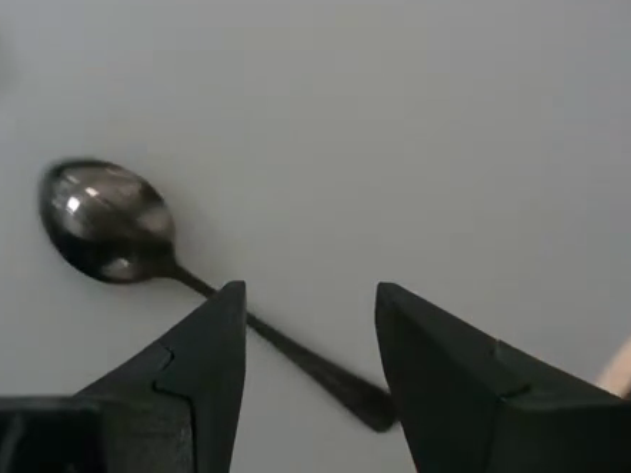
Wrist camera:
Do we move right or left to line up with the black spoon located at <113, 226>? Left
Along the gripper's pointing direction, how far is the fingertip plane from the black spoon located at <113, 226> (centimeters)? 5.6 cm
